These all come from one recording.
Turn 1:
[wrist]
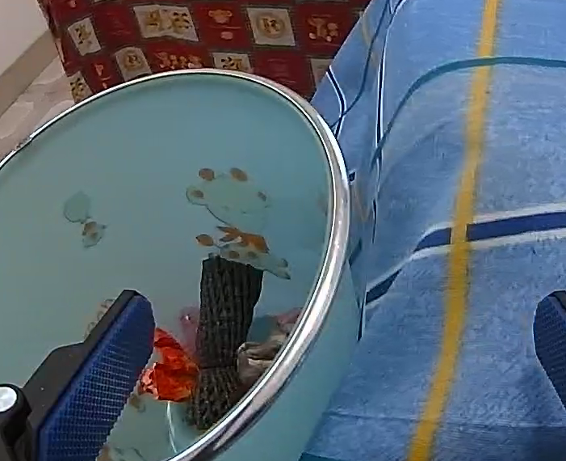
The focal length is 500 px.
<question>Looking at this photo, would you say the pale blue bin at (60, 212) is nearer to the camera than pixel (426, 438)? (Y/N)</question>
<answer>N.</answer>
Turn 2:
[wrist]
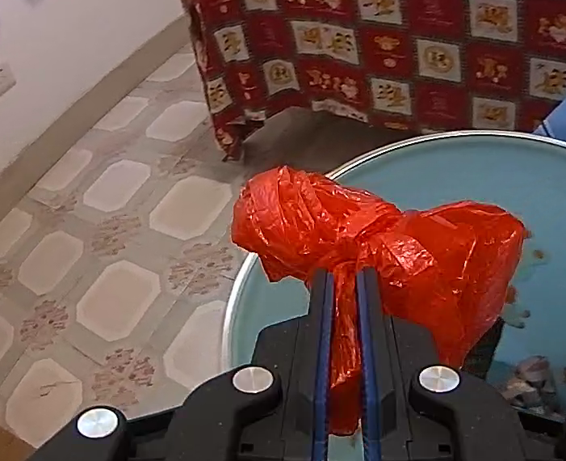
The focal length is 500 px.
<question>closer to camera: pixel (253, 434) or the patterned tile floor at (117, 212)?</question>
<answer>Pixel (253, 434).</answer>
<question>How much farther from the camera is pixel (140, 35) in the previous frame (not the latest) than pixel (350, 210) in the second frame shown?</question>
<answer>77.0 cm.</answer>
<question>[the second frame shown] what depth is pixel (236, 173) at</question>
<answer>126.3 cm.</answer>
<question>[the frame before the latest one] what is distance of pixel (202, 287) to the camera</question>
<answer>35.3 cm.</answer>
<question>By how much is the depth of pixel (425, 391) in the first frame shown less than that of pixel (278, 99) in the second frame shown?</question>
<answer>92.2 cm.</answer>
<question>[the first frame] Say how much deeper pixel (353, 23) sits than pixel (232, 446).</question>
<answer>59.6 cm.</answer>
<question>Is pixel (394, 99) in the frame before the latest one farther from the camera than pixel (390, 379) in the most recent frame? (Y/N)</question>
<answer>Y.</answer>
